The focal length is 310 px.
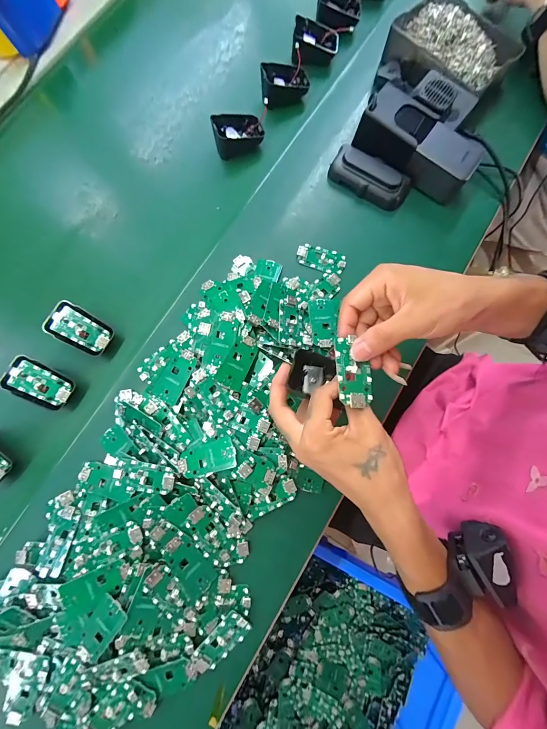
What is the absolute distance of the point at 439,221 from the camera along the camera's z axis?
434 mm

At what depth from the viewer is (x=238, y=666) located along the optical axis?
1.062 feet

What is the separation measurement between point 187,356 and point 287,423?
14.8 centimetres

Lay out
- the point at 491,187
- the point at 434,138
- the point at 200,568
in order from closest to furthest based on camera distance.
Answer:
the point at 200,568 < the point at 434,138 < the point at 491,187

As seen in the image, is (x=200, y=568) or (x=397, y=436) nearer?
(x=200, y=568)

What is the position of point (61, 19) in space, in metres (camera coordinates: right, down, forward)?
(-0.343, -0.559, 0.508)

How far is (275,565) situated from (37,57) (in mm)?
819

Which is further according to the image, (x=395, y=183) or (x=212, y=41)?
(x=212, y=41)

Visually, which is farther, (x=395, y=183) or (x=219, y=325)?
(x=395, y=183)

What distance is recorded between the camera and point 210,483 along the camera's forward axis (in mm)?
336

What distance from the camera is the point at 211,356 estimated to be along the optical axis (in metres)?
0.36

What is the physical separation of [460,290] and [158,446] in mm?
328

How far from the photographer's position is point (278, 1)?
801mm

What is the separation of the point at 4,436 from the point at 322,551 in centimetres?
52.0

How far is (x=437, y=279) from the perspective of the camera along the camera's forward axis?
258mm

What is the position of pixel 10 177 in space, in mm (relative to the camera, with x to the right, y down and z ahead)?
(-399, -284, 476)

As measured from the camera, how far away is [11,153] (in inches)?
18.38

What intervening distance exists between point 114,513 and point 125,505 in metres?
0.01

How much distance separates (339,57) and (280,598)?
76.6 centimetres

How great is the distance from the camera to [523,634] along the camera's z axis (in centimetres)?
25.8

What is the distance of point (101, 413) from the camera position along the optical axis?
0.38 meters

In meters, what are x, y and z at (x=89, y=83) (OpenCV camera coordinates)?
(-0.340, -0.519, 0.579)

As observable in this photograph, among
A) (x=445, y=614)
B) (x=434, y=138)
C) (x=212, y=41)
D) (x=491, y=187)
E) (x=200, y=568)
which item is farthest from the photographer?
(x=212, y=41)
